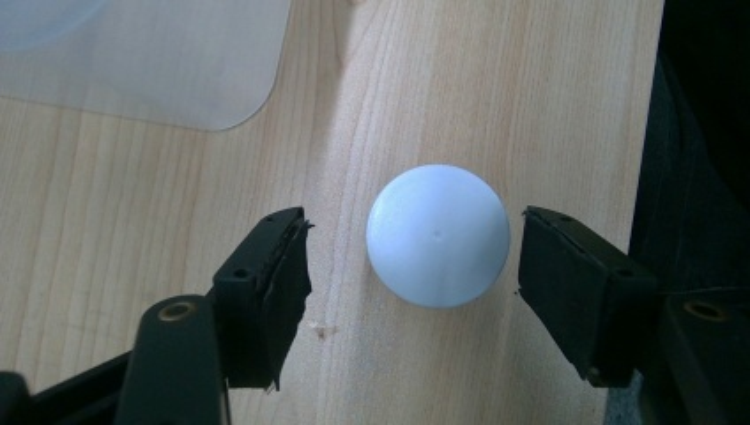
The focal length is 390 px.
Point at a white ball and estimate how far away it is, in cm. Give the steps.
Pixel: (439, 229)
Opposite edges: (437, 165), (437, 307)
Size in the image = 307 − 165 = 142 px
Actual size ≈ 4.0 cm
Depth = focal length × actual size ÷ size in the image = 390 × 4.0 ÷ 142 = 11.0 cm
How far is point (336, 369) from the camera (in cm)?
16.2
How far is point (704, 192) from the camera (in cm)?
23.5
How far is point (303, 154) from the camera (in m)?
0.168
